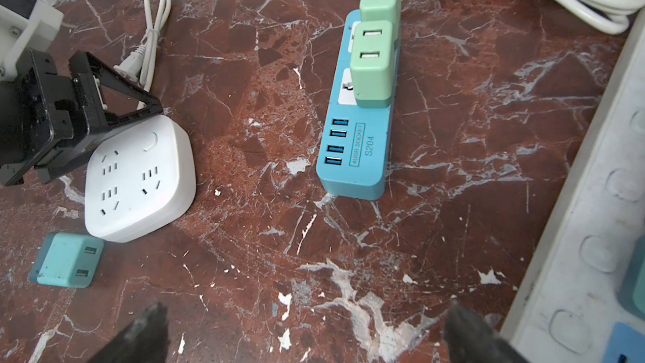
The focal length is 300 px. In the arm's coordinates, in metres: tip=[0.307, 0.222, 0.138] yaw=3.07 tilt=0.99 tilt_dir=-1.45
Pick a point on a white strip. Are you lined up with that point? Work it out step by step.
White strip: at (604, 202)
Spot straight below the gripper: (352, 318)
Error right in the picture ~ 0.151 m
Error up in the picture ~ 0.053 m
Picture right, in the arm's axes = (cos(yaw), sin(yaw)) = (cos(3.07), sin(3.07)) = (-0.997, 0.072)
Picture up, in the arm's axes = (-sin(yaw), cos(yaw)) = (-0.072, -0.997)
Move = error right * picture right + error up * picture up = 0.151 * (-0.997, 0.072) + 0.053 * (-0.072, -0.997) = (-0.154, -0.042) m
New position = tip + move = (0.307, 0.222) + (-0.154, -0.042) = (0.153, 0.180) m
Distance to move = sqrt((-0.154)**2 + (-0.042)**2) = 0.160 m
Lined up (within 0.02 m)? 0.160 >= 0.02, so no
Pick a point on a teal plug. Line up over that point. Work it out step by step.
Teal plug: at (68, 260)
Spot straight below the gripper: (352, 318)
Error right in the picture ~ -0.236 m
Error up in the picture ~ 0.042 m
Picture right, in the arm's axes = (cos(yaw), sin(yaw)) = (cos(3.07), sin(3.07)) = (-0.997, 0.072)
Picture up, in the arm's axes = (-sin(yaw), cos(yaw)) = (-0.072, -0.997)
Move = error right * picture right + error up * picture up = -0.236 * (-0.997, 0.072) + 0.042 * (-0.072, -0.997) = (0.232, -0.059) m
New position = tip + move = (0.307, 0.222) + (0.232, -0.059) = (0.539, 0.163) m
Distance to move = sqrt(0.232**2 + (-0.059)**2) = 0.239 m
Lined up before the move (within 0.02 m)? 0.239 >= 0.02, so no
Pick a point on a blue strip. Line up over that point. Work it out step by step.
Blue strip: at (358, 137)
Spot straight below the gripper: (352, 318)
Error right in the picture ~ 0.018 m
Error up in the picture ~ 0.113 m
Picture right, in the arm's axes = (cos(yaw), sin(yaw)) = (cos(3.07), sin(3.07)) = (-0.997, 0.072)
Picture up, in the arm's axes = (-sin(yaw), cos(yaw)) = (-0.072, -0.997)
Move = error right * picture right + error up * picture up = 0.018 * (-0.997, 0.072) + 0.113 * (-0.072, -0.997) = (-0.026, -0.111) m
New position = tip + move = (0.307, 0.222) + (-0.026, -0.111) = (0.281, 0.111) m
Distance to move = sqrt((-0.026)**2 + (-0.111)**2) = 0.114 m
Lined up before the move (within 0.02 m)? 0.114 >= 0.02, so no
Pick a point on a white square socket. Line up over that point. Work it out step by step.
White square socket: at (140, 179)
Spot straight below the gripper: (352, 318)
Error right in the picture ~ -0.176 m
Error up in the picture ~ 0.104 m
Picture right, in the arm's axes = (cos(yaw), sin(yaw)) = (cos(3.07), sin(3.07)) = (-0.997, 0.072)
Picture up, in the arm's axes = (-sin(yaw), cos(yaw)) = (-0.072, -0.997)
Move = error right * picture right + error up * picture up = -0.176 * (-0.997, 0.072) + 0.104 * (-0.072, -0.997) = (0.168, -0.116) m
New position = tip + move = (0.307, 0.222) + (0.168, -0.116) = (0.475, 0.106) m
Distance to move = sqrt(0.168**2 + (-0.116)**2) = 0.204 m
Lined up before the move (within 0.02 m)? 0.204 >= 0.02, so no
